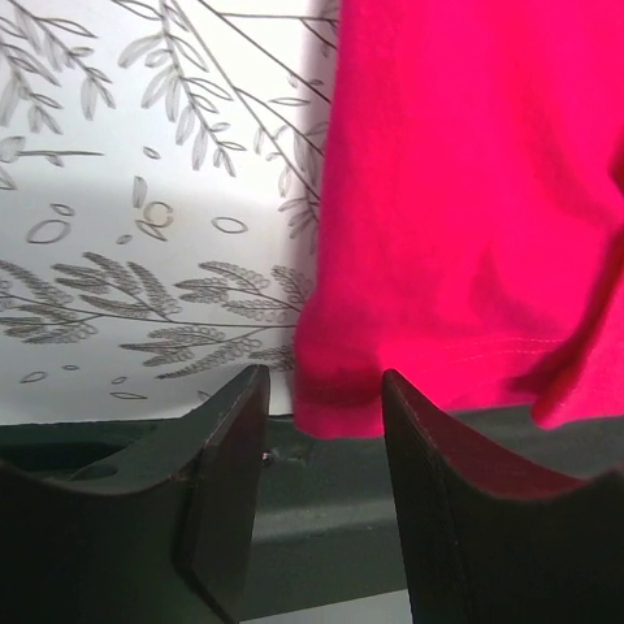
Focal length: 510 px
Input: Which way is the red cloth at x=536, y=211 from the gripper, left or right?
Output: right
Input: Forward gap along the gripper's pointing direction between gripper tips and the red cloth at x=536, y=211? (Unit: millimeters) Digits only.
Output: 27
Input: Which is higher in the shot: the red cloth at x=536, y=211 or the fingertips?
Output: the red cloth at x=536, y=211
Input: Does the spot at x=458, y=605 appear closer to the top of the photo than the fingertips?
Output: no
